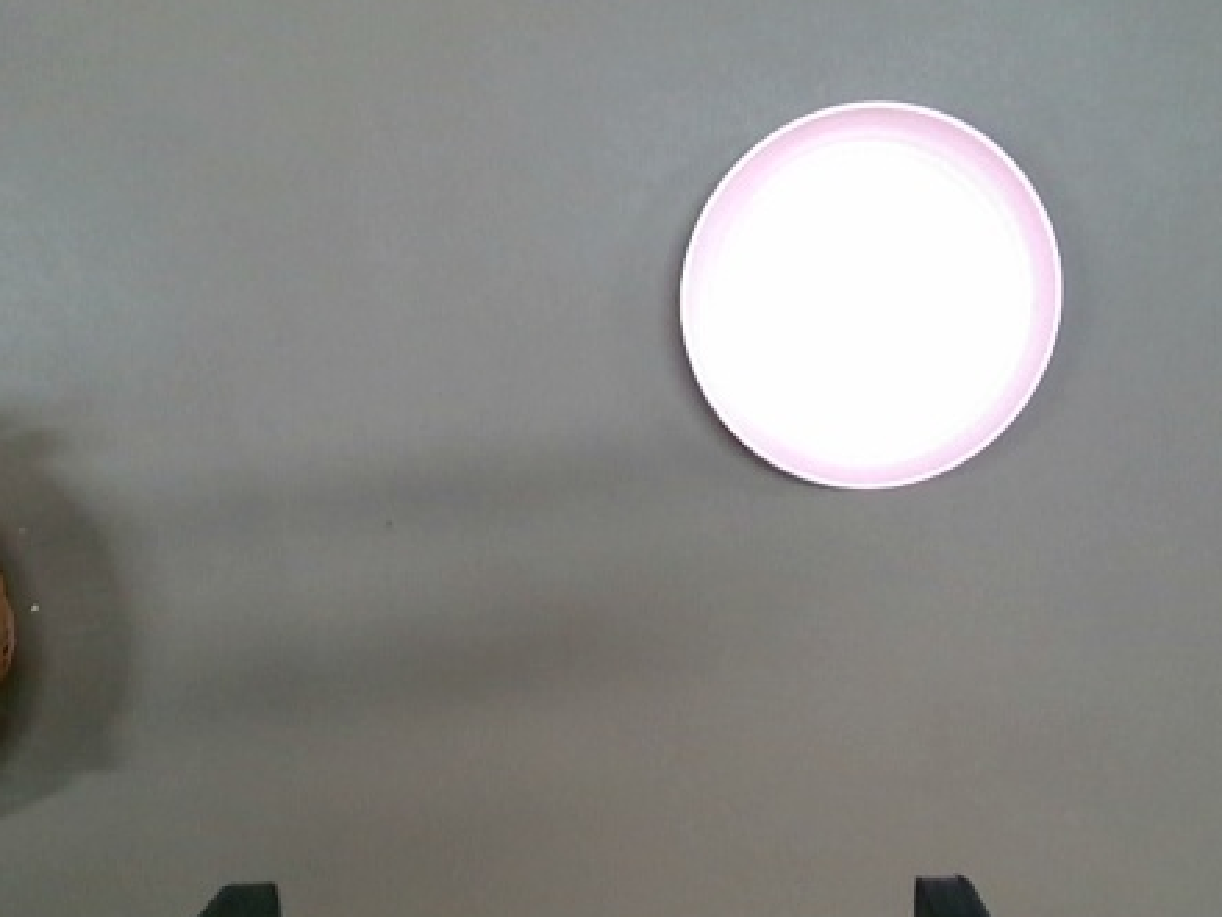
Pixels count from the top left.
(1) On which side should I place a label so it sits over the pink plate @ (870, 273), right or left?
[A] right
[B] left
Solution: [A]
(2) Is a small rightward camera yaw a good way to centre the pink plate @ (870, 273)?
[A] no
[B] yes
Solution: [B]
